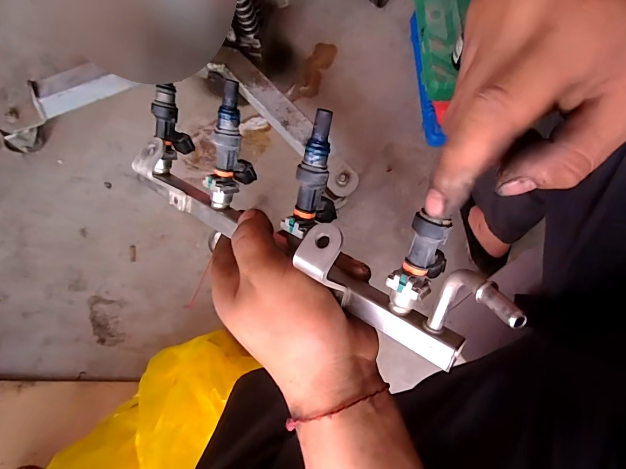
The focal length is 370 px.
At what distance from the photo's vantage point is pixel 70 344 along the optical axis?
789 mm

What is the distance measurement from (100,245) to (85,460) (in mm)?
413

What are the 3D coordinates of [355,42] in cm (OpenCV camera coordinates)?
(10.9, -47.7, 92.0)

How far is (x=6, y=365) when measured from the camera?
2.612 feet

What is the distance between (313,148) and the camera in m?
0.202

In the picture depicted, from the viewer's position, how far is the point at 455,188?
141 mm

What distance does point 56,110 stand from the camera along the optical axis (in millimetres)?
796

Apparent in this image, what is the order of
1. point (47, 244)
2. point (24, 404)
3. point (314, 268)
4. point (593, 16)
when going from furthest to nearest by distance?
point (47, 244), point (24, 404), point (314, 268), point (593, 16)

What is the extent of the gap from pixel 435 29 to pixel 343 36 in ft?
1.070

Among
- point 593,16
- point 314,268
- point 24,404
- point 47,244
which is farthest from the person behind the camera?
point 47,244

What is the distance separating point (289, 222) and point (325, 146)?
0.159 feet

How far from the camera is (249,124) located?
879mm

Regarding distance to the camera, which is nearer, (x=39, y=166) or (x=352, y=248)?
(x=352, y=248)

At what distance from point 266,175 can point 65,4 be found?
74.2 centimetres

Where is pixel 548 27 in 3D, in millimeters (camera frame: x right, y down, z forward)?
(82, -72, 122)

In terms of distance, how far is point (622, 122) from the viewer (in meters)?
0.138

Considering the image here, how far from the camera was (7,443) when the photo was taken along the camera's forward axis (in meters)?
0.726

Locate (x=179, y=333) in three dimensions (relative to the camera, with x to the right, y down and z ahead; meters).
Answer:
(-0.264, 0.202, 0.763)

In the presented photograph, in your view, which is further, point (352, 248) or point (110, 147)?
point (110, 147)

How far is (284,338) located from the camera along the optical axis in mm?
185

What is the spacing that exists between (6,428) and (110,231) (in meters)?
0.411

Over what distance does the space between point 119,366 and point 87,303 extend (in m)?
0.151

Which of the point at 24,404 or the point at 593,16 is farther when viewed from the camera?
the point at 24,404
